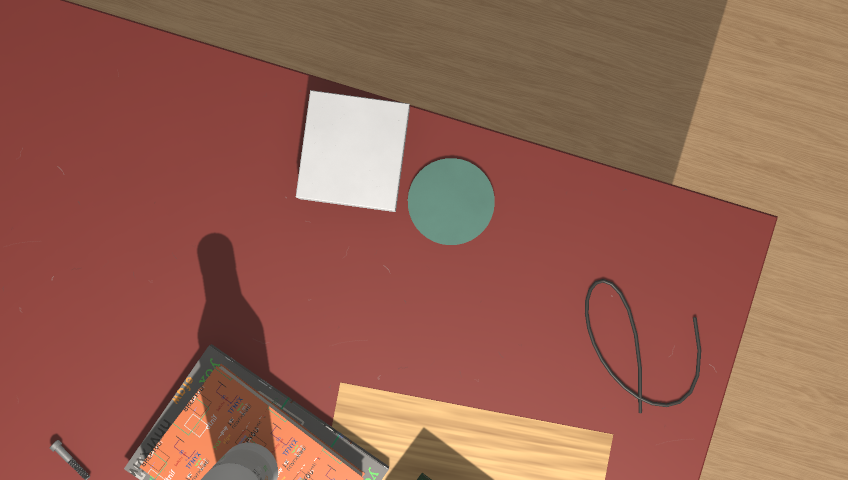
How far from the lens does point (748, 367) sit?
83.25 inches

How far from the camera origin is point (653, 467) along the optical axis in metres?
1.21

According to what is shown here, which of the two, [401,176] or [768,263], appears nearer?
[401,176]

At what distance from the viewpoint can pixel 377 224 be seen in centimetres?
120.9

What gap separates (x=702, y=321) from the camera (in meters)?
1.21

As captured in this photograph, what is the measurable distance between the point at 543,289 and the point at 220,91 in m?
0.40

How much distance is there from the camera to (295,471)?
3.816 feet

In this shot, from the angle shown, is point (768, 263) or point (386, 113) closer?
point (386, 113)

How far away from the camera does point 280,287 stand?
47.57 inches

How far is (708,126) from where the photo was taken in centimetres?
212.0

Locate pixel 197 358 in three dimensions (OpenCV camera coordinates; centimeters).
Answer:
(-23.8, 12.5, 120.7)

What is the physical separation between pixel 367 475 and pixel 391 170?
31.7cm

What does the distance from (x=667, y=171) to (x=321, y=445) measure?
3.757ft

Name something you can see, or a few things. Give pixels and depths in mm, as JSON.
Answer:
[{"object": "book", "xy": [235, 423], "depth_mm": 1163}]

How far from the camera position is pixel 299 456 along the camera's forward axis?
3.816ft

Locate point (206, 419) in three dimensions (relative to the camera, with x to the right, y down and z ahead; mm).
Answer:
(-220, 182, 1163)

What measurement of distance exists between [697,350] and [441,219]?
30.3 cm

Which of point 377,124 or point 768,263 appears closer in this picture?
point 377,124
